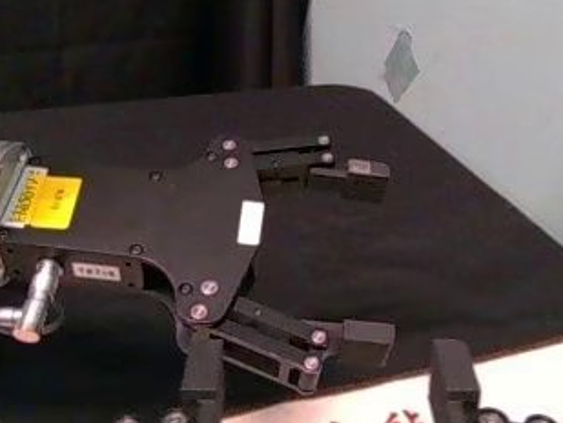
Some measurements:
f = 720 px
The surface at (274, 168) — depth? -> Looks like 0.295 m.
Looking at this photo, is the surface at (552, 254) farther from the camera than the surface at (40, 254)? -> yes
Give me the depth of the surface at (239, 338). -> It's 0.249 m away.
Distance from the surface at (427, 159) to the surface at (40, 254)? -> Somewhere around 0.412 m.
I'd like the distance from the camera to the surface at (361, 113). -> Maybe 0.697 m.
